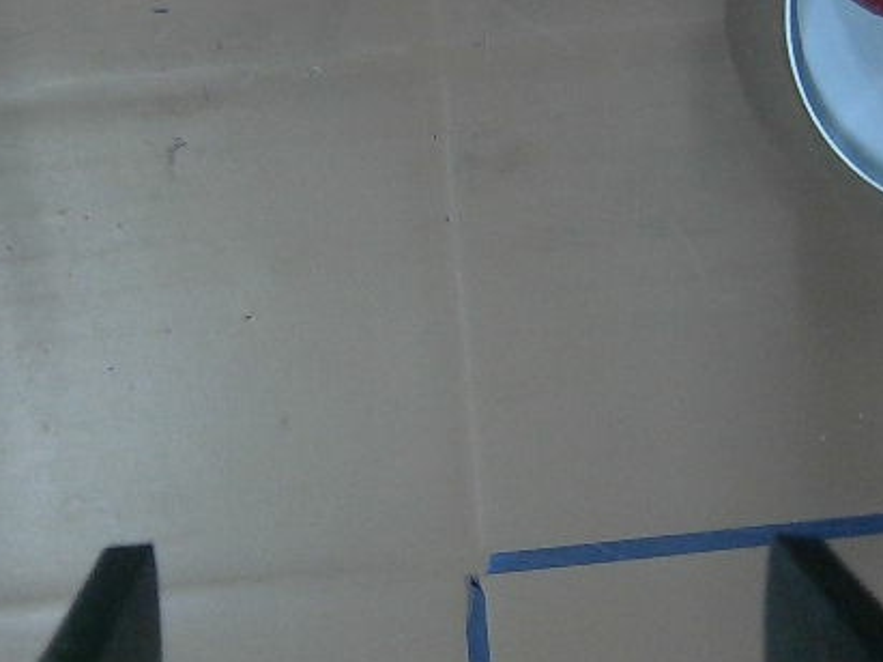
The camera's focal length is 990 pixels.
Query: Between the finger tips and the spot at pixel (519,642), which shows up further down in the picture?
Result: The spot at pixel (519,642)
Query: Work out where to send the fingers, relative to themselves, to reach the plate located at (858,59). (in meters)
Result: Right by 0.196 m / up by 0.096 m / forward by 0.286 m
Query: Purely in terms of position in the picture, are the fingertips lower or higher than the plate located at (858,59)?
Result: Lower
